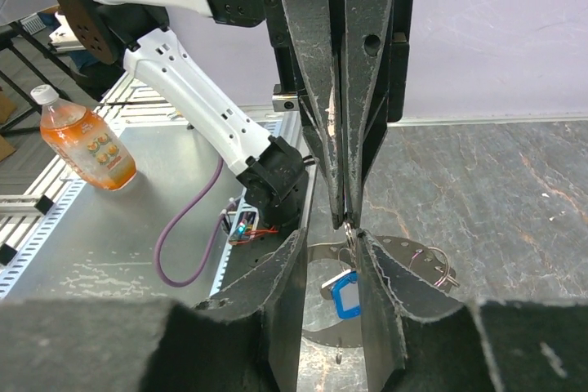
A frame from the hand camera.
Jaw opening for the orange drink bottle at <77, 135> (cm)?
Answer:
Approx. 9.2 cm
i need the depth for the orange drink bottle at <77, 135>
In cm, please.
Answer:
Approx. 57.3 cm
